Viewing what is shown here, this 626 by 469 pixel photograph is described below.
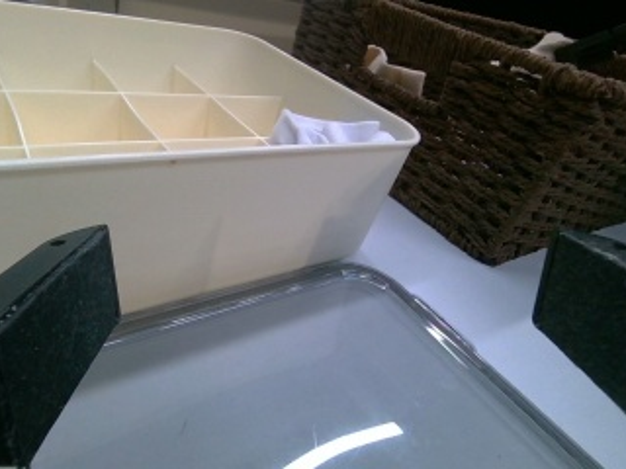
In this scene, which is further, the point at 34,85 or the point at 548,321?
the point at 34,85

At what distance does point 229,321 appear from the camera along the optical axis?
0.601ft

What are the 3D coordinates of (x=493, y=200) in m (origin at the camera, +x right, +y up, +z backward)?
(0.112, 0.021, -0.272)

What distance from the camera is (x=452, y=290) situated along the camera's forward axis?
0.254m

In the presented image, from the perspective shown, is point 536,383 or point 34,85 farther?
point 34,85

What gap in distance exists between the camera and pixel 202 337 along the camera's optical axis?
172 mm

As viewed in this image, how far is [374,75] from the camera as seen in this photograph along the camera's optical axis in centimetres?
33.2

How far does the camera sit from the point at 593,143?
0.251 metres

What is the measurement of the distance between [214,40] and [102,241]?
10.86 inches

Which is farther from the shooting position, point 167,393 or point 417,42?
point 417,42

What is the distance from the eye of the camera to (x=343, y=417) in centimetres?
16.0

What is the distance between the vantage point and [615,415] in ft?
0.675

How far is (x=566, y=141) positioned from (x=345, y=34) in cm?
19.1

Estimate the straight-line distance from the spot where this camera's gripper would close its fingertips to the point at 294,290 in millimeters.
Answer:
102

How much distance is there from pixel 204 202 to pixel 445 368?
0.429ft

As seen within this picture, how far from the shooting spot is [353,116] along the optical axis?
255 mm

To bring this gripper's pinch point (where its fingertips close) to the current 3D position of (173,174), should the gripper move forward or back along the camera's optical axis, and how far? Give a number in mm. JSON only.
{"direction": "forward", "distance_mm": 24}

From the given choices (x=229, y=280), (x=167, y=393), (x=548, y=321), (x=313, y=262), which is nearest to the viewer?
(x=548, y=321)

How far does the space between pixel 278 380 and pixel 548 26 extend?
0.652 metres

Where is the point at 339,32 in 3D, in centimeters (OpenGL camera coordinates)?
(2.1, 16.6, -34.8)

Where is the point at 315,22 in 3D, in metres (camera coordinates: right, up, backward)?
(0.002, 0.184, -0.367)

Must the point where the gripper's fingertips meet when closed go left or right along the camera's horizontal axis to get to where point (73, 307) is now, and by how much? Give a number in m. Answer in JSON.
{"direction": "left", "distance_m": 0.044}

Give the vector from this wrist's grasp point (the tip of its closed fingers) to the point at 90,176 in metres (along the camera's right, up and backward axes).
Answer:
(-0.067, 0.024, -0.007)

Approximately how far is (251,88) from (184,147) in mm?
136

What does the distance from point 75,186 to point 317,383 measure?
11.5 cm

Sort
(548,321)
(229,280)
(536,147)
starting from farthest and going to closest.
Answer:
(536,147), (229,280), (548,321)

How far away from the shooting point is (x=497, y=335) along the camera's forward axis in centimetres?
23.0
